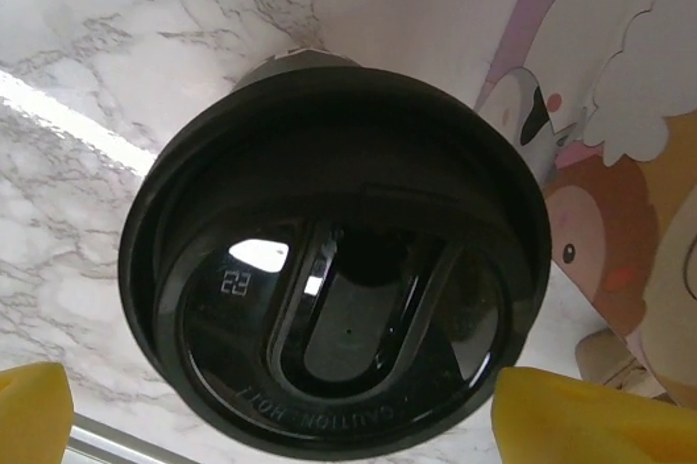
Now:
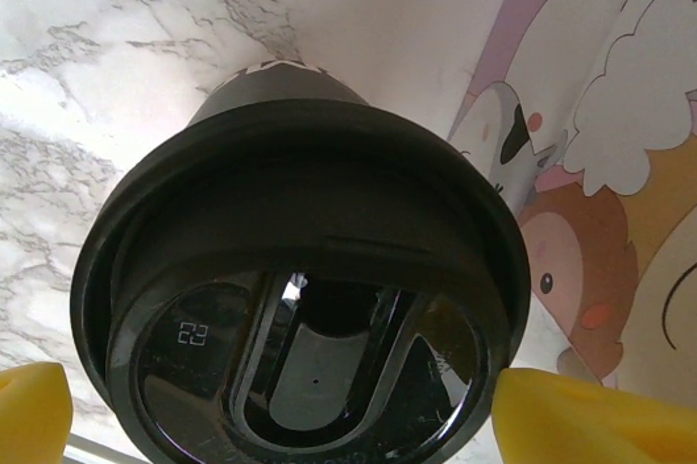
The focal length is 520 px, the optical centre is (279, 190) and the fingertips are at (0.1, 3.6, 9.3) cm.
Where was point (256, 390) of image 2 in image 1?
[292, 339]
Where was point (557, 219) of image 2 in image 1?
[578, 191]
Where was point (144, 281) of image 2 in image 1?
[194, 229]
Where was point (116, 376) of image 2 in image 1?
[163, 322]
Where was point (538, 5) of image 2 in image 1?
out of view
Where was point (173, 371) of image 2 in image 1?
[215, 319]
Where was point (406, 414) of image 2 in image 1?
[432, 368]
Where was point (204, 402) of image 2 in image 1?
[243, 351]
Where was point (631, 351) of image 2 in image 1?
[654, 308]
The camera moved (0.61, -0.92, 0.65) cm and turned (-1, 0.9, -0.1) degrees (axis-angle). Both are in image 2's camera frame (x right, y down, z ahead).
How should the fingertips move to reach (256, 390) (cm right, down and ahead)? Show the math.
In image 1: (292, 339)
Lens distortion: small
Without the rotation = (292, 339) rotated by (1, -0.9, 0.1) degrees = (284, 329)
Parallax in y = 329 − 390 = -61 px
Pixels from centre = 329 − 190 = 139 px
Depth = (focal length × move down − pixels from centre × move ahead) ÷ parallax = (520 × (-0.92) − 139 × 0.65) ÷ (-61) = (-478.4 − 90.35) ÷ (-61) = -568.75 ÷ (-61) = 9.3 cm
Right of the camera = (x − centre x) × depth ÷ focal length = (256 − 279) × 9.3 ÷ 520 = -0.4 cm
Down from the camera = (y − centre y) × depth ÷ focal length = (390 − 190) × 9.3 ÷ 520 = 3.6 cm
From the fingertips = (right, down, depth) − fingertips = (-0.4, 3.6, 9.3) − (0.1, 3.6, 9.3) = (-0.5, 0.0, 0.0) cm
Between the fingers? yes
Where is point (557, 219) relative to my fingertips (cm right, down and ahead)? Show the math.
In image 1: (578, 191)
Lens distortion: small
Without the rotation = (578, 191) rotated by (1, -0.9, 0.1) degrees = (567, 182)
Parallax in y = 182 − 219 = -37 px
Pixels from centre = 182 − 190 = -8 px
Depth = (focal length × move down − pixels from centre × move ahead) ÷ parallax = (520 × (-0.92) − (-8) × 0.65) ÷ (-37) = (-478.4 − (-5.2)) ÷ (-37) = -473.2 ÷ (-37) = 12.8 cm
Right of the camera = (x − centre x) × depth ÷ focal length = (557 − 279) × 12.8 ÷ 520 = 6.8 cm
Down from the camera = (y − centre y) × depth ÷ focal length = (219 − 190) × 12.8 ÷ 520 = 0.7 cm
From the fingertips = (right, down, depth) − fingertips = (6.8, 0.7, 12.8) − (0.1, 3.6, 9.3) = (6.7, -2.9, 3.5) cm
Between the fingers? no
